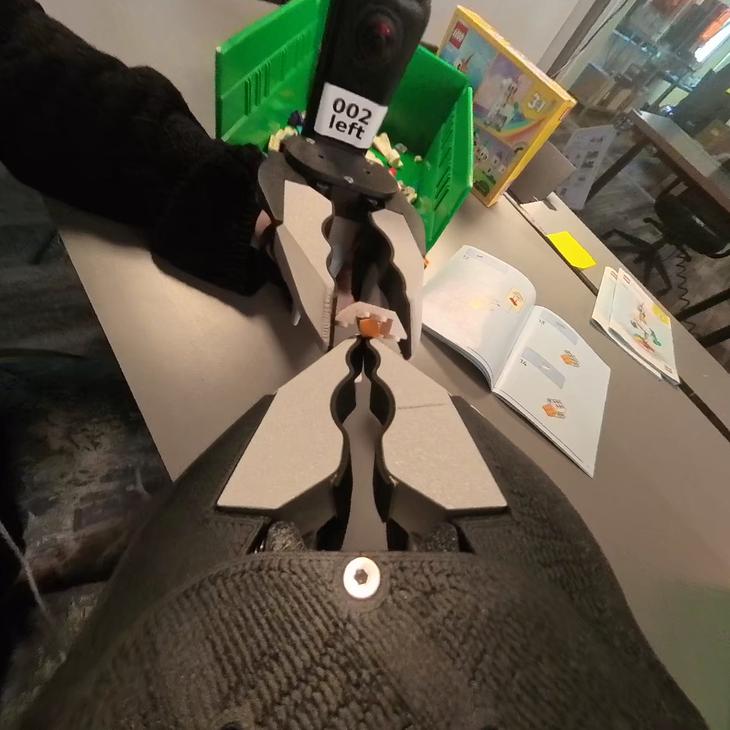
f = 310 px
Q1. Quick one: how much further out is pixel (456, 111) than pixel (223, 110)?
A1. 0.147 m

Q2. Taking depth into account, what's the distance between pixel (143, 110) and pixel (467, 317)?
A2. 0.306 m

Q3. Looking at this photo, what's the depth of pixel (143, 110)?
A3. 0.211 m

